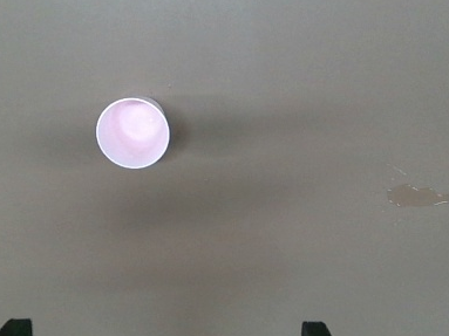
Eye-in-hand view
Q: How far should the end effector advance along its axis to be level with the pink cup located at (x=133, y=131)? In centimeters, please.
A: Approximately 38.9 centimetres.
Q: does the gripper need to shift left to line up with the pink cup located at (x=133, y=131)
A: Yes.
